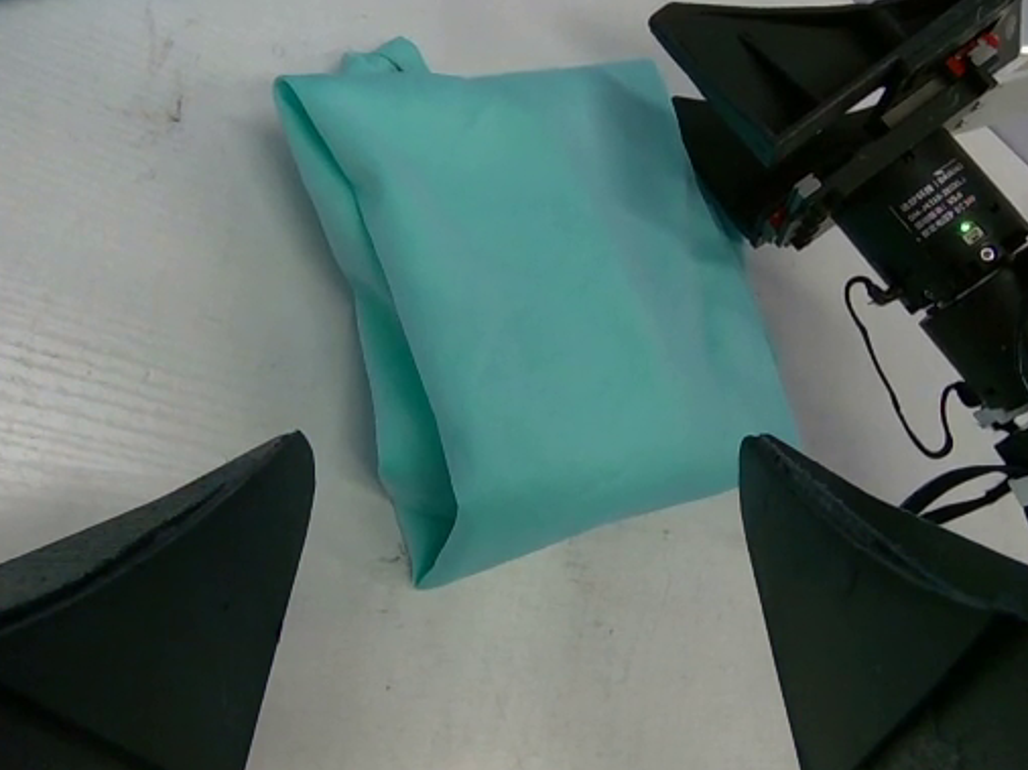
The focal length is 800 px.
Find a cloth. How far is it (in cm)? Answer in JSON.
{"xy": [569, 360], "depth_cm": 29.1}
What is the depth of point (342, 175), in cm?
25.6
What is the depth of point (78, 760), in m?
0.076
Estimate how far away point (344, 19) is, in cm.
30.4
